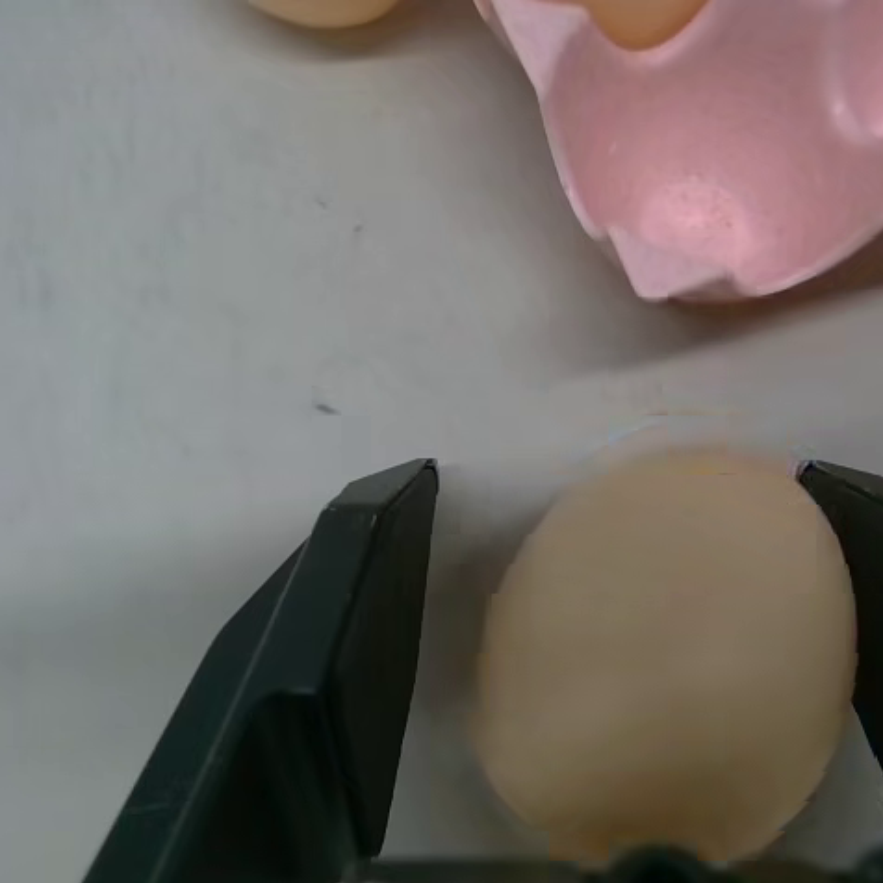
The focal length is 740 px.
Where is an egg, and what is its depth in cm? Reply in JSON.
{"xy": [666, 657], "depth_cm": 7.4}
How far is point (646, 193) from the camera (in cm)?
11.2
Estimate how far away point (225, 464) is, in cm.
10.2
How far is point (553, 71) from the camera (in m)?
0.096
